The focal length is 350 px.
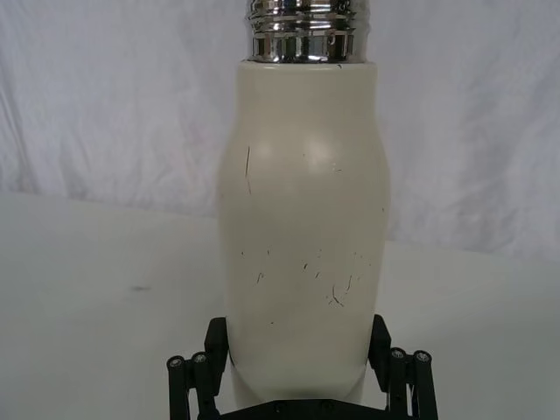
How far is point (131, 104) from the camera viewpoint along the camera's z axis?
1.748 ft

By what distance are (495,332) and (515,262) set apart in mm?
146

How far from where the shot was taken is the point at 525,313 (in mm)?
320

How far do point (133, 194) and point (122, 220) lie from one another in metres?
0.132

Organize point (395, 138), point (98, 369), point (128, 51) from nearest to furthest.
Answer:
point (98, 369) < point (395, 138) < point (128, 51)

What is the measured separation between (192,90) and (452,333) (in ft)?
1.438

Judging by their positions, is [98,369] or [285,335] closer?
[285,335]

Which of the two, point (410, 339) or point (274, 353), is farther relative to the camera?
point (410, 339)

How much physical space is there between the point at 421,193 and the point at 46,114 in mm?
620

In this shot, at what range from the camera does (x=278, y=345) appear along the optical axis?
0.444 feet

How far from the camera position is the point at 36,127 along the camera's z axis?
0.605 metres

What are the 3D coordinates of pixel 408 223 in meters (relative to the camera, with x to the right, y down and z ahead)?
(0.172, 0.011, 0.470)

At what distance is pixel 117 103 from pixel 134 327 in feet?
1.267

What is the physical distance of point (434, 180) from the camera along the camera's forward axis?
17.20 inches

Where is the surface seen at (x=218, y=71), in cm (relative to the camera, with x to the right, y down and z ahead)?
(-8.6, -19.6, 46.5)

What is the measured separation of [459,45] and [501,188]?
0.580 ft

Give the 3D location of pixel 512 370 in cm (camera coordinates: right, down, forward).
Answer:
(17.7, 11.9, 26.2)

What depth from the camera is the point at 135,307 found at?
1.074 ft

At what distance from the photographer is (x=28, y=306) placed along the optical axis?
1.075 feet

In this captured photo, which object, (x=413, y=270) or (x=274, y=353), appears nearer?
(x=274, y=353)

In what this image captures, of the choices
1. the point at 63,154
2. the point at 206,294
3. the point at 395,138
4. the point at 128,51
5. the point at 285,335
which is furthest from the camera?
the point at 63,154

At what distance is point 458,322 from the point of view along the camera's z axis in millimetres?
311

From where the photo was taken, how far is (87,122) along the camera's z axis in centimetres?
57.1
